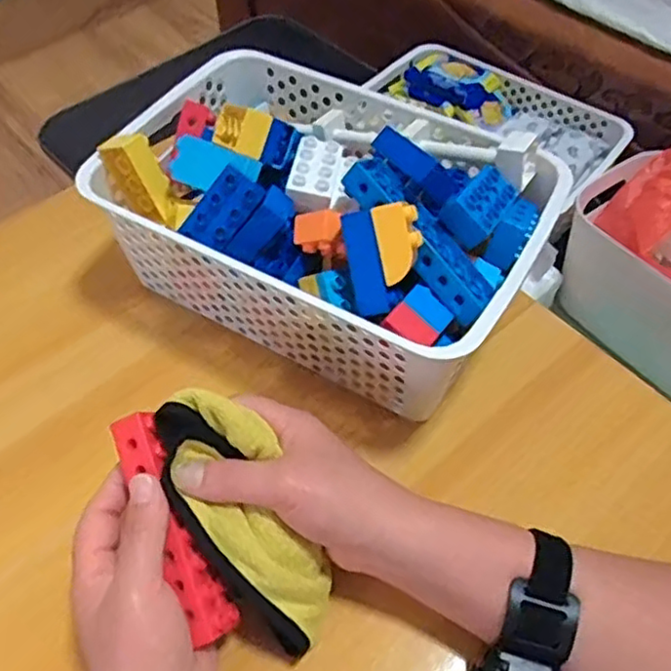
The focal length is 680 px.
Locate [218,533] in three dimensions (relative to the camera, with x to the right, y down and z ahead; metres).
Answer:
(-0.063, 0.107, 0.363)

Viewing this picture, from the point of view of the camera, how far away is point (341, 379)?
49.0 cm

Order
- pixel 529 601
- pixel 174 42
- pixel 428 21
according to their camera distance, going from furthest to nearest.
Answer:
pixel 174 42 → pixel 428 21 → pixel 529 601

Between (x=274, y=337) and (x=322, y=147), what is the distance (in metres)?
0.14

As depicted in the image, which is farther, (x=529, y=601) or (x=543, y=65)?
(x=543, y=65)

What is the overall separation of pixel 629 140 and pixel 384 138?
1.499 feet

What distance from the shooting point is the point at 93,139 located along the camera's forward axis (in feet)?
3.40

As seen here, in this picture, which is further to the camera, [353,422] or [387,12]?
[387,12]

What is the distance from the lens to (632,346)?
0.74 meters

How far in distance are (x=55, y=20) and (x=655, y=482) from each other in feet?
5.36

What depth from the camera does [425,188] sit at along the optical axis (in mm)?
452

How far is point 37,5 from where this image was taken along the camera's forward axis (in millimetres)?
1536

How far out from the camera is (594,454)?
0.48 metres

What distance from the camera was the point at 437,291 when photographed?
0.43 meters

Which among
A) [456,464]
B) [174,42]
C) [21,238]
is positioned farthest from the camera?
[174,42]

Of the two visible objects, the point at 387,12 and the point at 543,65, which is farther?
the point at 387,12

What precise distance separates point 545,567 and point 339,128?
37.7 cm

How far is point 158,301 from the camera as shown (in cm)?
55.4

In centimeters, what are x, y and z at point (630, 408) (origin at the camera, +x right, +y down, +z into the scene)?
(21.6, 5.3, 49.4)

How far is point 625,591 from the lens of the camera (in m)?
0.35

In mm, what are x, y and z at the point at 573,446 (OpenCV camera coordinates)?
(169, 78, 479)

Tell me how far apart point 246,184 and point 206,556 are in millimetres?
234

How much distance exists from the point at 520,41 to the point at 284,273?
596 millimetres
